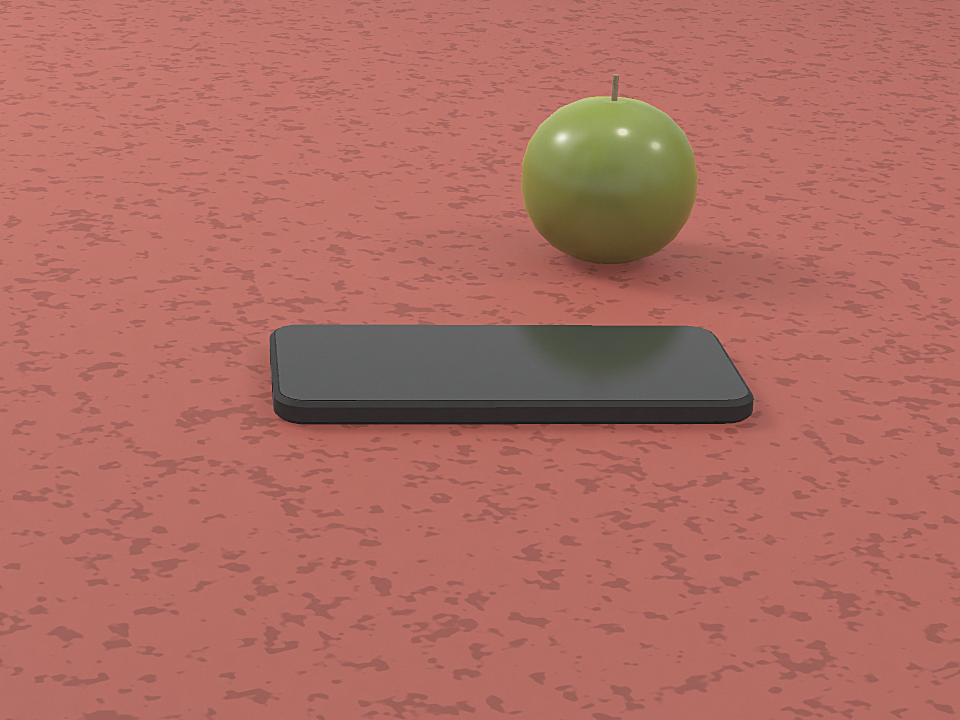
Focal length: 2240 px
Of point 710,5 and point 450,421, the one nearer the lens is point 450,421.
Of point 529,204 and point 704,367, the one nearer the lens is point 704,367.
Of point 583,1 and point 510,410, the one nearer the lens is point 510,410.
The phone at 504,375 is at a depth of 29.2 inches.
The camera depth at point 585,357 is 30.0 inches.
